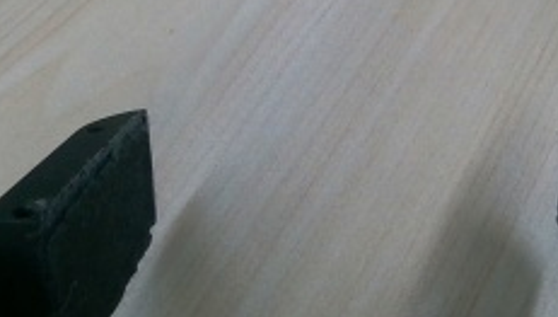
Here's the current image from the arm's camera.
<question>Camera-to-point (x=549, y=294) range (millimetres)?</question>
<answer>It's about 106 millimetres away.</answer>
<question>What's the length of the vector from point (x=549, y=294) to point (x=136, y=194) (millimetres)?</question>
<answer>I get 83 millimetres.</answer>
<question>point (x=428, y=143) vs point (x=136, y=194), which is further away</question>
<answer>I'd go with point (x=428, y=143).</answer>
<question>Find the distance between point (x=503, y=151) and the camera. Give it in millimetres.</question>
<answer>Its depth is about 117 millimetres.</answer>
<question>Estimate depth: point (x=6, y=136). Give it in millimetres.</question>
<answer>It's roughly 125 millimetres from the lens.</answer>
<question>Give me the range from the camera to point (x=440, y=173). Give it in millimetres.</question>
<answer>Maybe 116 millimetres.</answer>
<question>So how far away from us is point (x=535, y=30) in this picture (millimetres)?</question>
<answer>The depth is 128 millimetres.</answer>
